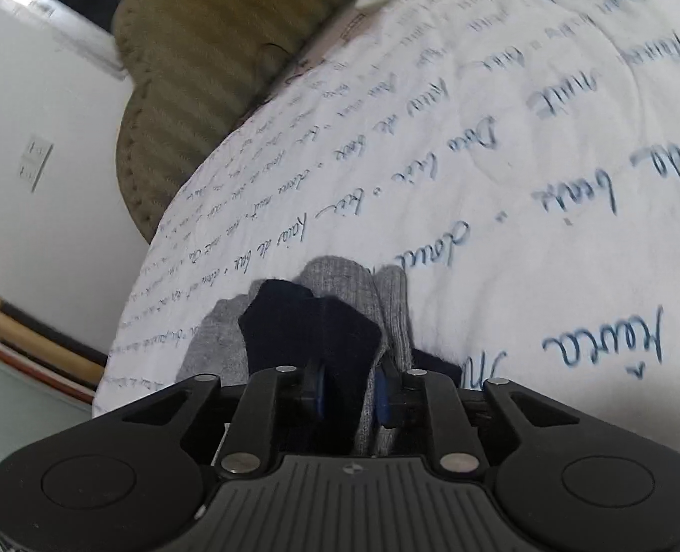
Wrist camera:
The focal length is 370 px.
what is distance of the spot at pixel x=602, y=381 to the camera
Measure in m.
0.088 m, roughly.
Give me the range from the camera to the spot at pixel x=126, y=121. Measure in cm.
It's roughly 87.6 cm from the lens.
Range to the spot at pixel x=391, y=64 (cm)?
Looks like 31.0 cm.
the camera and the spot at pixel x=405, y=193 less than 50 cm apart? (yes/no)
Yes.
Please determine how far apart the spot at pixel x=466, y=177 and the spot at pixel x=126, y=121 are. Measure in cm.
Close to 105.0 cm.
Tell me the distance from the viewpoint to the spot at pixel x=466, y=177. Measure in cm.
Maybe 17.6 cm.
